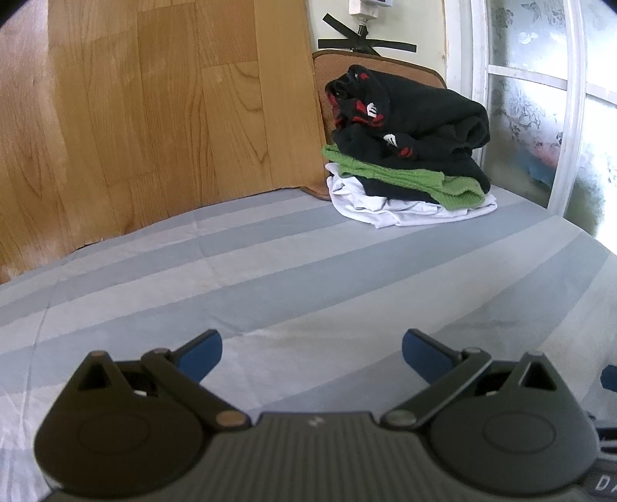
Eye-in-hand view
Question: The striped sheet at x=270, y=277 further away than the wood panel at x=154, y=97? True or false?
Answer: false

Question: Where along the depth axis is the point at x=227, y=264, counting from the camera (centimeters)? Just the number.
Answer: 26.5

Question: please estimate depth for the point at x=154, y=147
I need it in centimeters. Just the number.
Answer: 34.0

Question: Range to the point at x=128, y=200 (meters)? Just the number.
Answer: 0.356

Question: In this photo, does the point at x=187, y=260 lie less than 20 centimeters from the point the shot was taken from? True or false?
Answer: false

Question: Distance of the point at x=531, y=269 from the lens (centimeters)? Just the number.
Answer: 23.2

